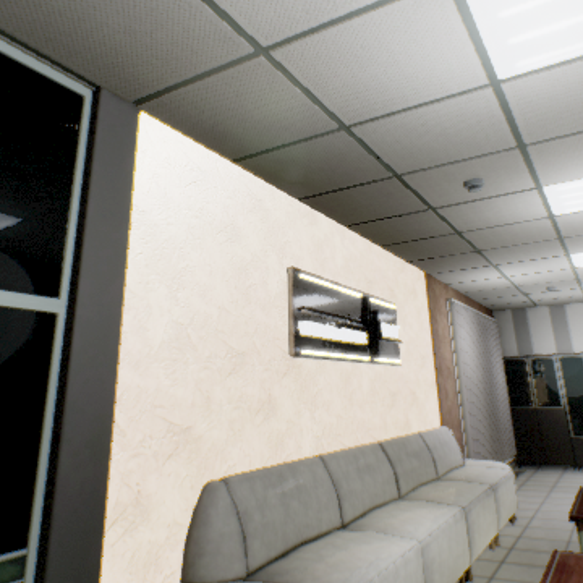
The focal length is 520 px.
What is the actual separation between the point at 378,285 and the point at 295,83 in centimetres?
371

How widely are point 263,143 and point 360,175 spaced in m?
1.00

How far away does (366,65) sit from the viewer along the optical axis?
8.94ft

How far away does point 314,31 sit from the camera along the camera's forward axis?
96.7 inches

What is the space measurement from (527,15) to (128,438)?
298cm

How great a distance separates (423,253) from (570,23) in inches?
178

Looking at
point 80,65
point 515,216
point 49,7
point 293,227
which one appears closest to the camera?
point 49,7

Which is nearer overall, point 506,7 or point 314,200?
point 506,7

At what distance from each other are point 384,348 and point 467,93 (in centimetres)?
354

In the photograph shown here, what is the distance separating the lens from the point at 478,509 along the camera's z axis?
524 cm

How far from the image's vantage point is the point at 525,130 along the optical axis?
3506 millimetres

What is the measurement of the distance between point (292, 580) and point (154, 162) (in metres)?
2.54

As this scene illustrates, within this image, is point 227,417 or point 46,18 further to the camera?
point 227,417

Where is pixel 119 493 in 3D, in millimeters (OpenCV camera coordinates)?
(-872, 993, 2854)

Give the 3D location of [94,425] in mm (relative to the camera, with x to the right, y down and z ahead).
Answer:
(-966, 631, 2718)

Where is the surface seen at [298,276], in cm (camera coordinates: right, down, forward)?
(7, -17, 457)

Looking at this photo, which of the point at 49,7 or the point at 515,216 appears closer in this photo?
the point at 49,7

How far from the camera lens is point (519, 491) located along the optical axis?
8.80 m

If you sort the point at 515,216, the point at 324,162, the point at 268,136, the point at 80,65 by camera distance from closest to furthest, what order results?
the point at 80,65 → the point at 268,136 → the point at 324,162 → the point at 515,216

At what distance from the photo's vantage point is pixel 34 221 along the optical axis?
261 cm

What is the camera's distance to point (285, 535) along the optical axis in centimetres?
355

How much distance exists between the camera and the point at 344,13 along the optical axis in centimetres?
231

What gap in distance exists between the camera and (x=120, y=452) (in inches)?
113
